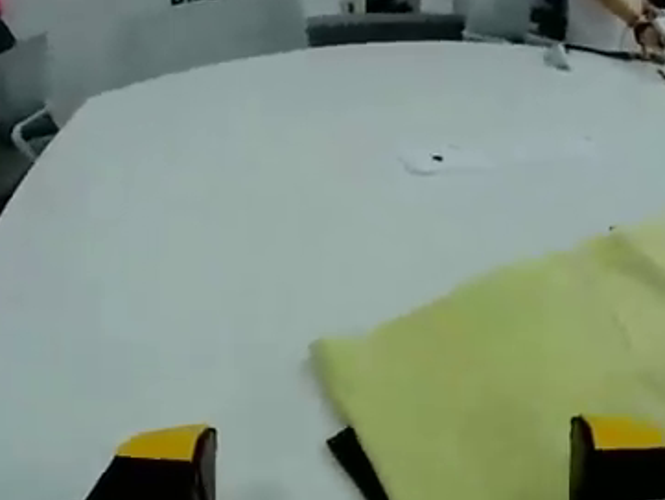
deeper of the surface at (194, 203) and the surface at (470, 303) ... the surface at (194, 203)
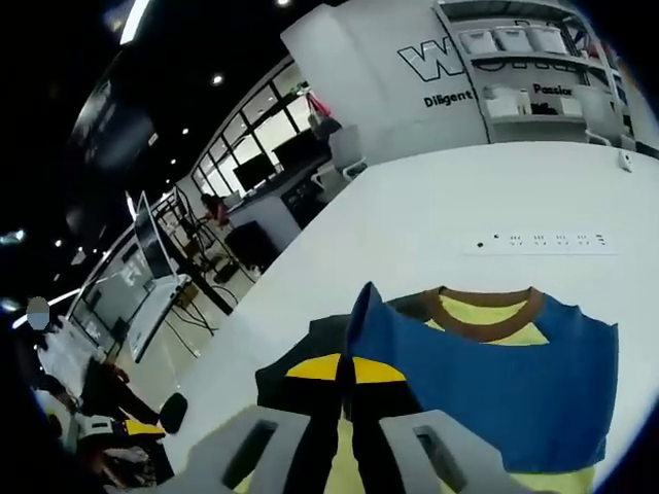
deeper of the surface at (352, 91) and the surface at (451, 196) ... the surface at (352, 91)
